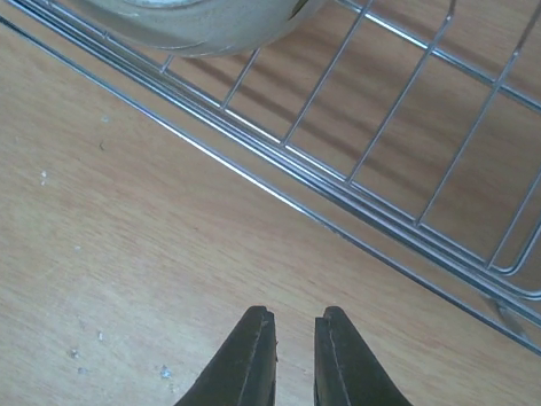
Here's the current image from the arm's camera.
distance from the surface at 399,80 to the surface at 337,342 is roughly 154 mm
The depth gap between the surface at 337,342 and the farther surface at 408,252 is 120 mm.
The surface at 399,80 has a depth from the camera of 199 mm.
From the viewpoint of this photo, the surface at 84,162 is 213 mm away.
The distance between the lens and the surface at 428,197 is 195 mm.
